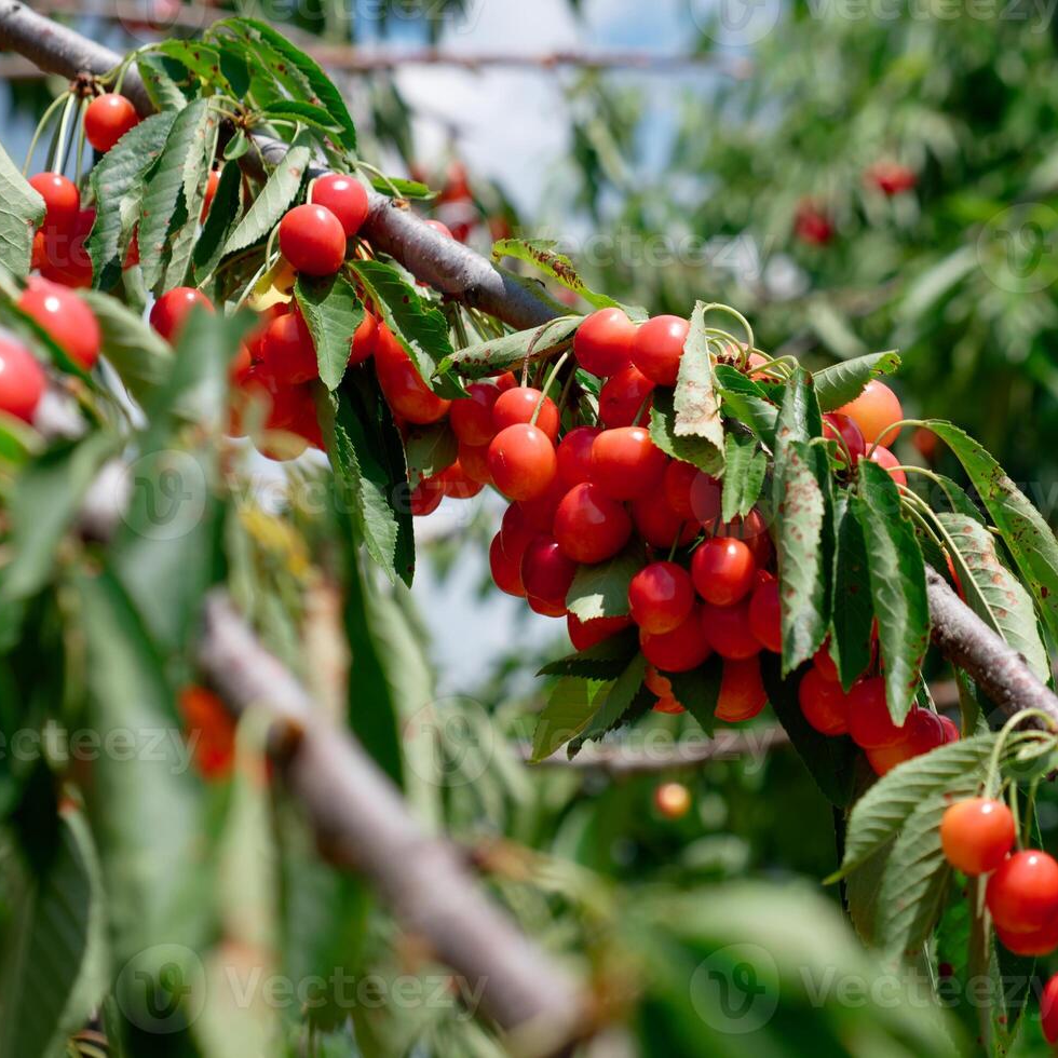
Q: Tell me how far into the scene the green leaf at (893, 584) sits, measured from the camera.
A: 55.7 centimeters
